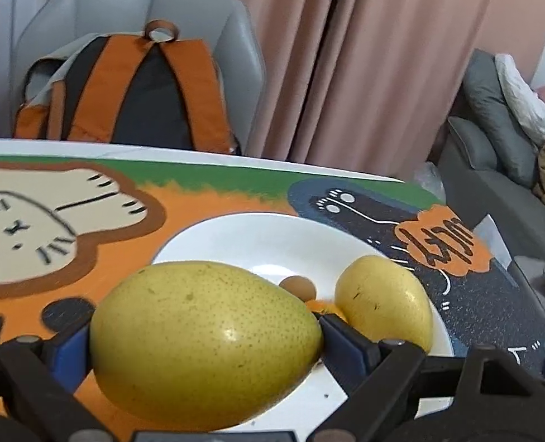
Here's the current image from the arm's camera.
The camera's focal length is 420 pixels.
pixel (1, 229) observed depth: 27.5 centimetres
pixel (99, 42) observed depth: 63.7 centimetres
pixel (392, 385) observed depth: 8.1 centimetres
pixel (326, 53) observed depth: 154.4 centimetres
pixel (439, 122) observed depth: 199.7 centimetres
pixel (397, 159) observed depth: 204.2 centimetres
distance camera to pixel (94, 87): 59.3 centimetres
Euclidean pixel (326, 53)–pixel (94, 87): 116.4 centimetres
